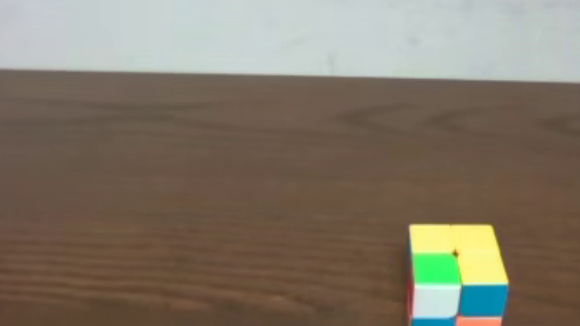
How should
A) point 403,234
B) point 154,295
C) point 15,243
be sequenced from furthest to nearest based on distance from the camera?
point 15,243 > point 403,234 > point 154,295

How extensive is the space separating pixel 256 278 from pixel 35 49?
456 mm

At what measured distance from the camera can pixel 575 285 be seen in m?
0.32

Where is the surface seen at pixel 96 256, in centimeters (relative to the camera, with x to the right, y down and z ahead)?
(-12.7, 6.3, 39.0)

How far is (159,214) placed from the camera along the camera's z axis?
1.396 feet

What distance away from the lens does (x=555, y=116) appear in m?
0.51

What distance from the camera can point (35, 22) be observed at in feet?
2.16

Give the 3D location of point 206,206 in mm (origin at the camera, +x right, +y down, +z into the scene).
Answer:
(-61, 33, 429)

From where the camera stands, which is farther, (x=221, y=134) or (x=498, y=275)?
(x=221, y=134)

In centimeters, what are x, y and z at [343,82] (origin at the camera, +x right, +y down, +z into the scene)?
(6.2, -8.9, 61.1)

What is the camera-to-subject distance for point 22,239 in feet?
1.36

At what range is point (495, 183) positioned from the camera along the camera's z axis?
423 millimetres

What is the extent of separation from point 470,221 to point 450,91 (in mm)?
229

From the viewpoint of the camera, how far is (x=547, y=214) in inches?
15.07

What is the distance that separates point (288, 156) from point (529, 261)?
0.739ft

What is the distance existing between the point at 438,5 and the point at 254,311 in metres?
0.39

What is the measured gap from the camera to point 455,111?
53.5 cm

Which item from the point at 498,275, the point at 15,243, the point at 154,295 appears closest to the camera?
the point at 498,275

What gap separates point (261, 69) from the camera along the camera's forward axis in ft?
2.09

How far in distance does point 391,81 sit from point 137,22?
0.929 feet

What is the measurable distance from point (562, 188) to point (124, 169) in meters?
0.36

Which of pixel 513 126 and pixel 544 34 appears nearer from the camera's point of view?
pixel 513 126

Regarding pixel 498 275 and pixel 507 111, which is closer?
pixel 498 275
